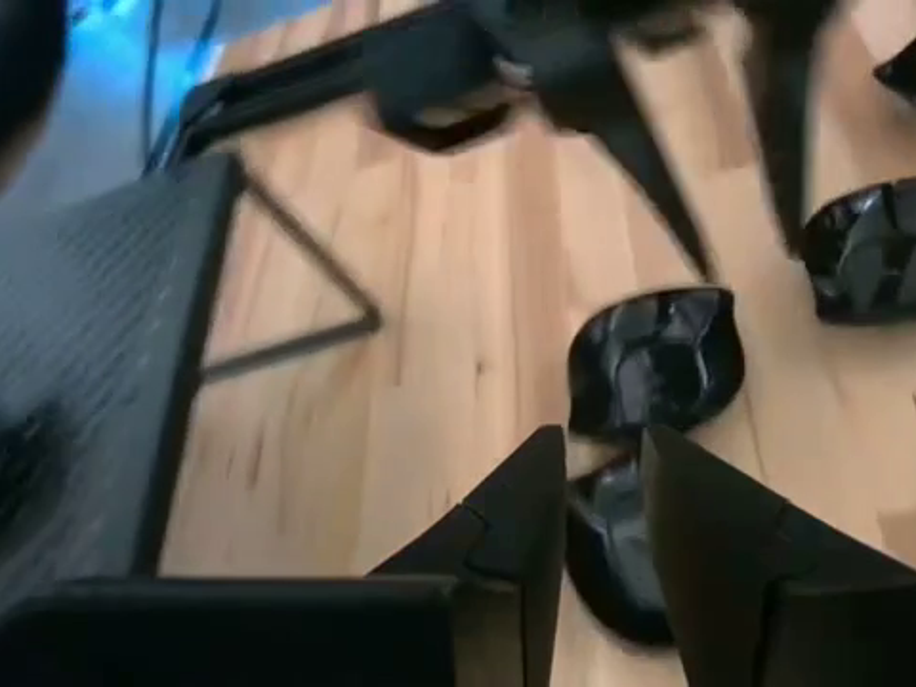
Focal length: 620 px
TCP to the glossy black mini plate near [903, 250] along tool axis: 8.3 inches.
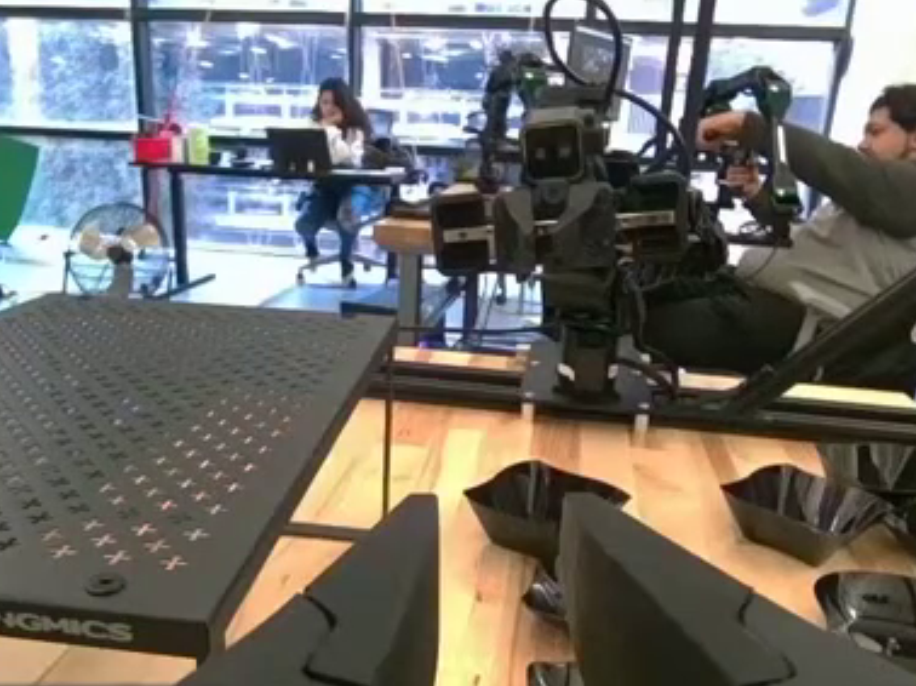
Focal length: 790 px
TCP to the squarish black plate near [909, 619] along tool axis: 10.7 inches.
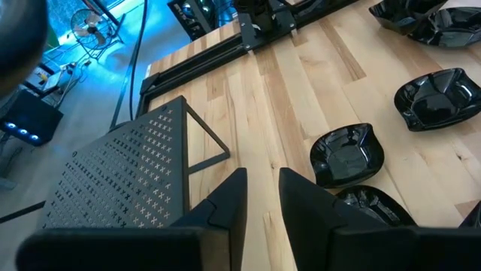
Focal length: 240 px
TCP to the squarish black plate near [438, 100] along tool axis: 8.4 inches.
